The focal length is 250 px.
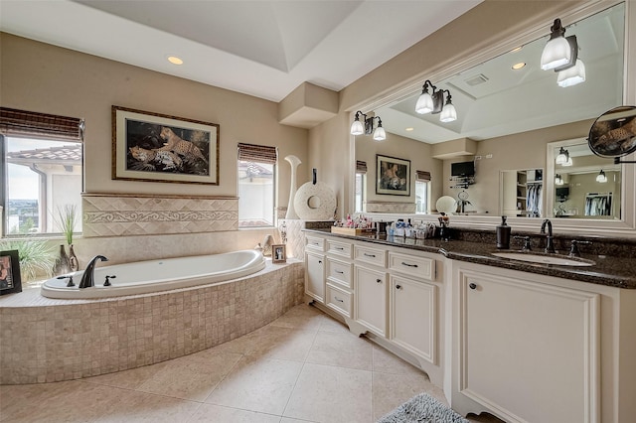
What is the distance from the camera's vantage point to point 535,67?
167 cm

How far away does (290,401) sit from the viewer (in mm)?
1486

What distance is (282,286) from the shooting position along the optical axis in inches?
106

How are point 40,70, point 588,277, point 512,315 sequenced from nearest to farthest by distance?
point 588,277 < point 512,315 < point 40,70

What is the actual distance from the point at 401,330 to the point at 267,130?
9.85 ft

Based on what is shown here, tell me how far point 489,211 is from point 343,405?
1.71 m

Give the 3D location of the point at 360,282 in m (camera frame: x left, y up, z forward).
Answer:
(-0.37, -0.62, 2.16)

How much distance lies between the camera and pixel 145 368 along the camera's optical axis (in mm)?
1778

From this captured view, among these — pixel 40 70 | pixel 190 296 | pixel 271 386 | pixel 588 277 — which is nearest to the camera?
pixel 588 277

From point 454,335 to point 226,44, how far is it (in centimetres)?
305

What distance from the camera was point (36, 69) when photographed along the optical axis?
2.29m

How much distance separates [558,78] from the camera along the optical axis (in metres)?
1.56

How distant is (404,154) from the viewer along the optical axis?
254 cm

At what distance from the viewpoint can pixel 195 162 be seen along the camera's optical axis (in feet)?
10.0

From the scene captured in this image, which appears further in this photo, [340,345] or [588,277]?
[340,345]

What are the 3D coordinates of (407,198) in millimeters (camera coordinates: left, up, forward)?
(-911, 136, 2512)

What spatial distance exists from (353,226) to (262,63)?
1992 millimetres

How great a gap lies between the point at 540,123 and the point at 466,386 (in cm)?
172

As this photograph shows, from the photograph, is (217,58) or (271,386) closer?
(271,386)

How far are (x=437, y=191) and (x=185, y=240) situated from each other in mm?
2821

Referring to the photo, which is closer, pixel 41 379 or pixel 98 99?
pixel 41 379

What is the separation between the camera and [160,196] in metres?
2.84

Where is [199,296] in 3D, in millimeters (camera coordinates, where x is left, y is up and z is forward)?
(955, -683, 1994)
